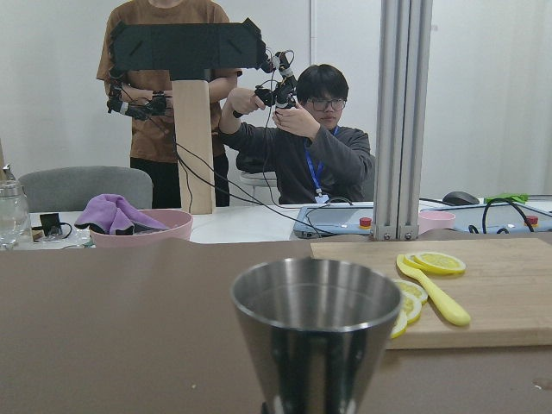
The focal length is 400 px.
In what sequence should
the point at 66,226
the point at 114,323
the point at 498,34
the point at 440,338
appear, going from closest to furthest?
the point at 440,338 → the point at 114,323 → the point at 66,226 → the point at 498,34

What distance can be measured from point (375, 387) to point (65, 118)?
98.32 inches

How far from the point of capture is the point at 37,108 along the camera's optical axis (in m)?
2.303

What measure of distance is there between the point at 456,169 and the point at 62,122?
7.945 feet

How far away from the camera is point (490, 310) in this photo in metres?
0.377

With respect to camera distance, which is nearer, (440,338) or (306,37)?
(440,338)

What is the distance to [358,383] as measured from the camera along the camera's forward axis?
12.6cm

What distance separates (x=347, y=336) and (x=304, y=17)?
247.5cm

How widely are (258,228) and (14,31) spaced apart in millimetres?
2061

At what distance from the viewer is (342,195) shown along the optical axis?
157.1 cm

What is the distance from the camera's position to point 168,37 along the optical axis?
110.6 centimetres

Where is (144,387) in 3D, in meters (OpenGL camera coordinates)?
(-0.102, -0.138, -0.310)

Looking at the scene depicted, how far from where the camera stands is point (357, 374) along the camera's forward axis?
0.124 metres

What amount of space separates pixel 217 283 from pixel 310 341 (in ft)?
1.269

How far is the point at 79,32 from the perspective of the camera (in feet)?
7.274

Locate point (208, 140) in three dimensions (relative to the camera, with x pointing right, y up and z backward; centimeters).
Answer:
(-20.2, 20.5, -119.0)

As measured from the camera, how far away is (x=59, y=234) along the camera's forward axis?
101.4 centimetres

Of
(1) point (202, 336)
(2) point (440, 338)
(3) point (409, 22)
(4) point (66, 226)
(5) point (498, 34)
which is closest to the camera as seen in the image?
(2) point (440, 338)

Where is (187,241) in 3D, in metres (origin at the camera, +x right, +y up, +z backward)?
(-0.140, -0.051, -0.631)

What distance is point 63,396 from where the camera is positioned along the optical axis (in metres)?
0.301

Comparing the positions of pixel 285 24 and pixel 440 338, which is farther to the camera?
pixel 285 24

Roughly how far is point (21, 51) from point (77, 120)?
0.460 metres

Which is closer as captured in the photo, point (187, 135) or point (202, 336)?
point (202, 336)
